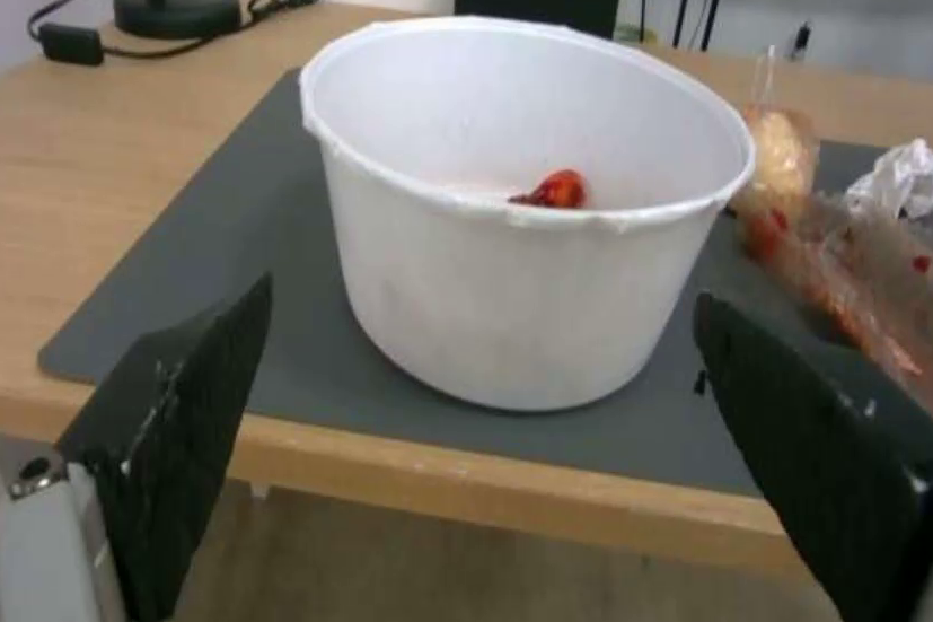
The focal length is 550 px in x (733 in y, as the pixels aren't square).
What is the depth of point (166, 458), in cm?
8.3
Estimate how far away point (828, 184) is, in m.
0.503
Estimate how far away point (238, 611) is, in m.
1.058
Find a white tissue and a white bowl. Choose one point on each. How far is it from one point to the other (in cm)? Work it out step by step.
White tissue: at (899, 184), depth ≈ 43.6 cm
White bowl: at (527, 308), depth ≈ 24.1 cm
Gap in the image plane ≈ 33.6 cm
Depth gap = 43.6 - 24.1 = 19.5 cm
Straight-line distance = √(gap in the image plane² + depth gap²) = √(33.6² + 19.5²) = 38.8 cm
